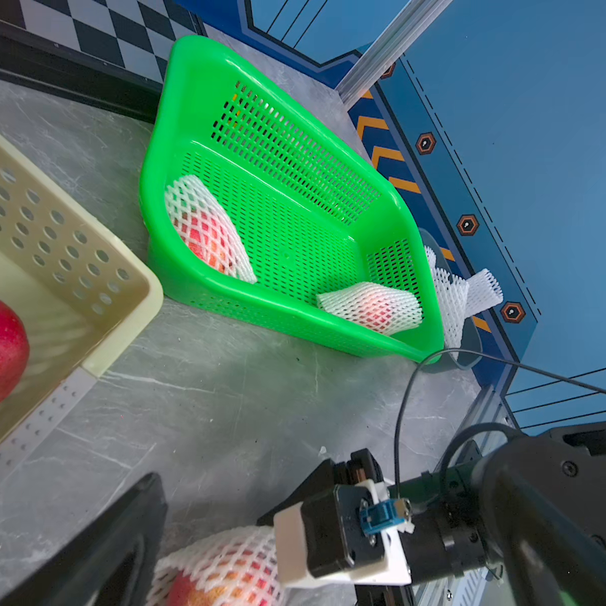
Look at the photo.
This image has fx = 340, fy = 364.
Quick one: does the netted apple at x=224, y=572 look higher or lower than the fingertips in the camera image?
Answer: Lower
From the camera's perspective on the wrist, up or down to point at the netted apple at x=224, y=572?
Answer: Down
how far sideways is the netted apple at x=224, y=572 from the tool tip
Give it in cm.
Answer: Left: 6.0 centimeters
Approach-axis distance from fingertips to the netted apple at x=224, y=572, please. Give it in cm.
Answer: About 4.3 centimeters
